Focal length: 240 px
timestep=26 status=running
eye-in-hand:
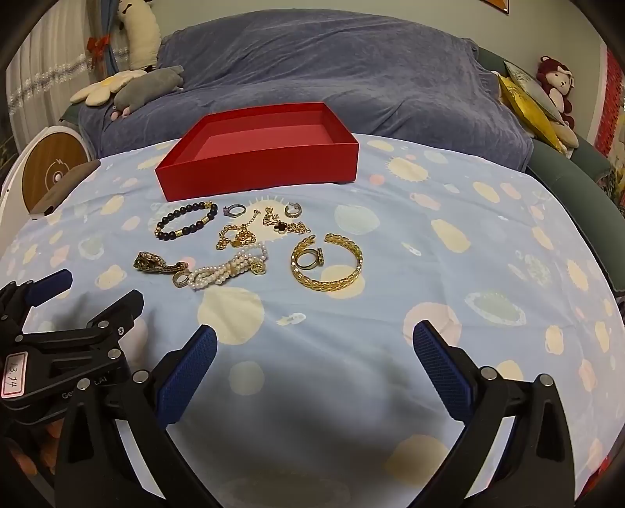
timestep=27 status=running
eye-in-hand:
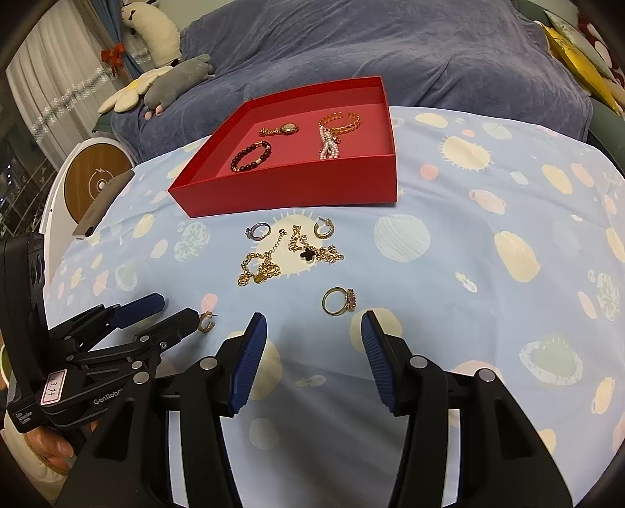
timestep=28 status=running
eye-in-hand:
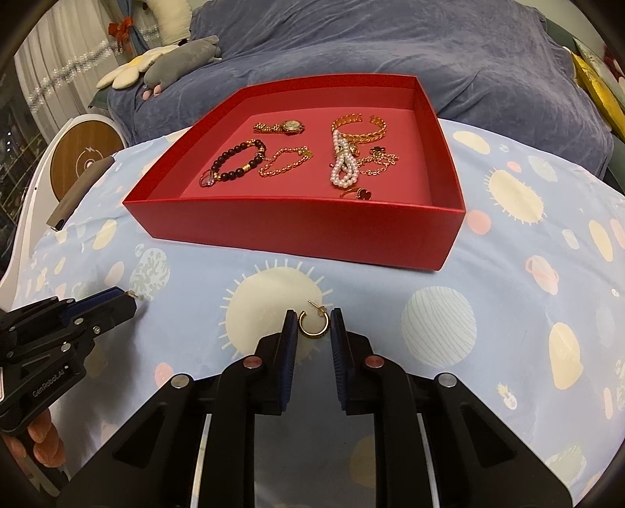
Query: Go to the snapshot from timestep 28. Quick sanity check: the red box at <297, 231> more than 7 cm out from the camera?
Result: Yes.
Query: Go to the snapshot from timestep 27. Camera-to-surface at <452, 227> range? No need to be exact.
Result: 17 cm or so.
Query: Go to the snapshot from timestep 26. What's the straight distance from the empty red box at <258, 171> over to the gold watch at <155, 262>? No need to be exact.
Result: I'd say 14 cm.
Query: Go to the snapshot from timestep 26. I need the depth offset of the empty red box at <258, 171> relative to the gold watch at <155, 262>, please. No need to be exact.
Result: It's 7 cm farther away.
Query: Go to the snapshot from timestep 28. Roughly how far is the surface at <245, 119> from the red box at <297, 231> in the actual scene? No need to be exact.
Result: approx 27 cm
